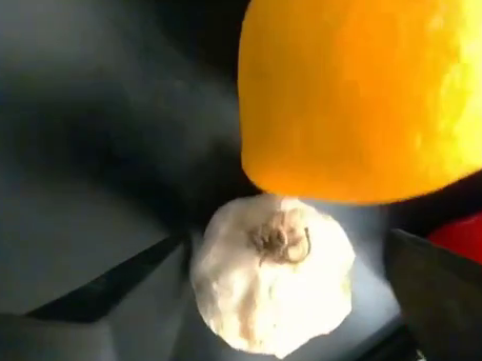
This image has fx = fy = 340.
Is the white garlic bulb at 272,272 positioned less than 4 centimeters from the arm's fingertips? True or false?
true
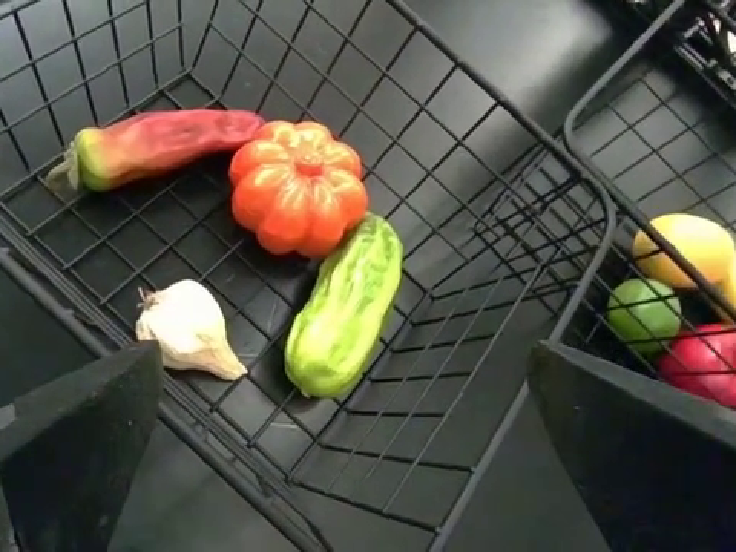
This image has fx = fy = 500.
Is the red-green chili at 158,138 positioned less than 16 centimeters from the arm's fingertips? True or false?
false
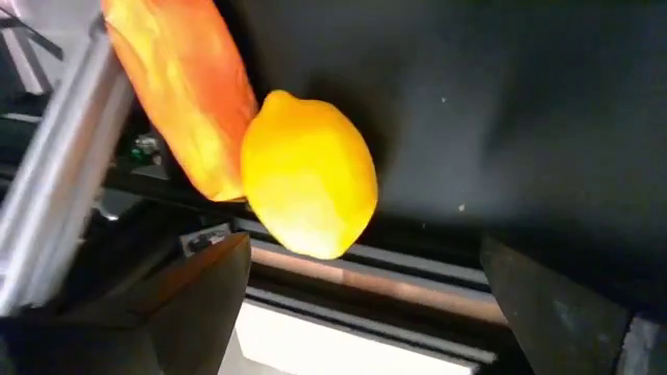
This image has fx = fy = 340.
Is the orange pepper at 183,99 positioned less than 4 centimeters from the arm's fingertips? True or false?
false
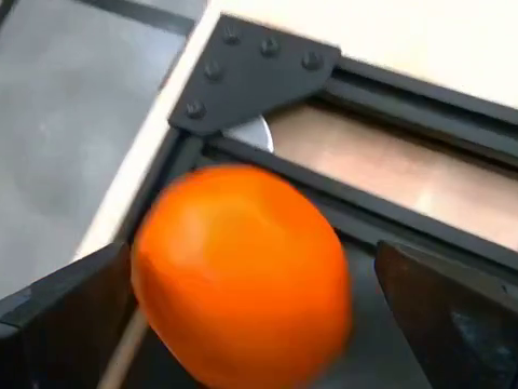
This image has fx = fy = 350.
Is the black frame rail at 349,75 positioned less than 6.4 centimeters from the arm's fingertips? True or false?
false
